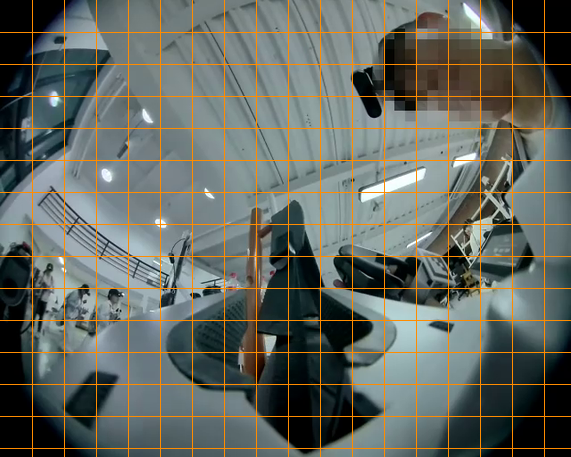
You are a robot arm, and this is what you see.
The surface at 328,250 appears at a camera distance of 9.7 feet.
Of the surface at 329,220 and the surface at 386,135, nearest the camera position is the surface at 386,135.
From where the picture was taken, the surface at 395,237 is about 11.2 feet away.
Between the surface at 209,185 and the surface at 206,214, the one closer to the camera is the surface at 209,185.
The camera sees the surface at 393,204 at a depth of 7.5 feet.
